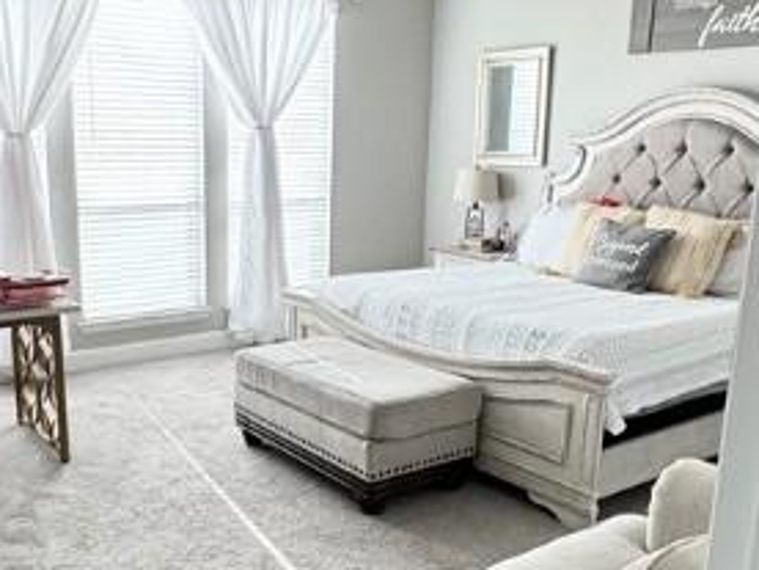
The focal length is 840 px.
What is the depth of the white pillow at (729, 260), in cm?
401.4
